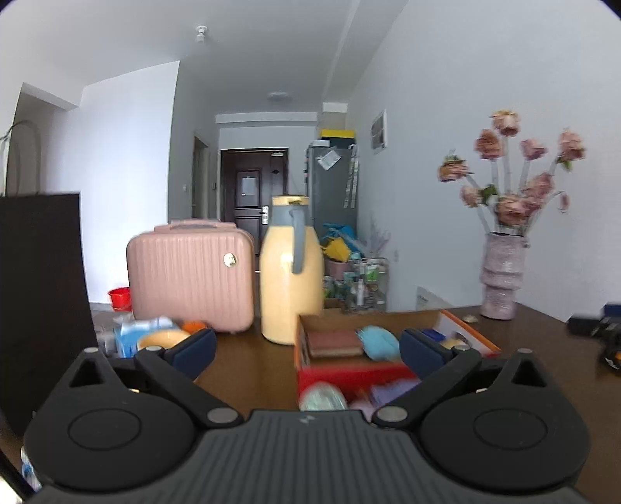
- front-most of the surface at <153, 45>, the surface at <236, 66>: The surface at <153, 45>
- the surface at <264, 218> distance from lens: 4.89 m
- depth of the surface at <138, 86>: 2.32 m
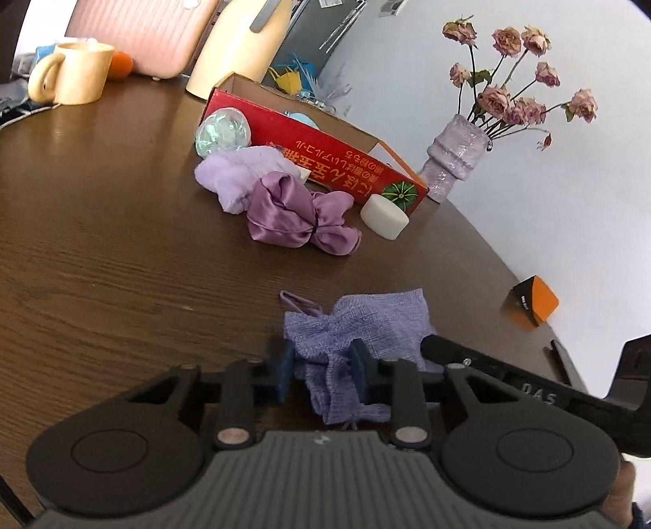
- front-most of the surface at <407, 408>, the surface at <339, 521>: The surface at <339, 521>
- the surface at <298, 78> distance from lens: 2.30 m
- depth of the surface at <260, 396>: 0.09 m
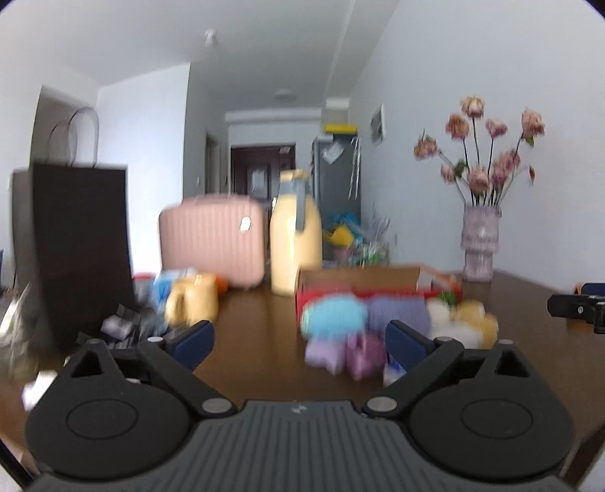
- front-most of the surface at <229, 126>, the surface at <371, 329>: The surface at <371, 329>
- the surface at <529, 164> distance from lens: 0.70 m
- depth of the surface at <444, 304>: 0.48 m
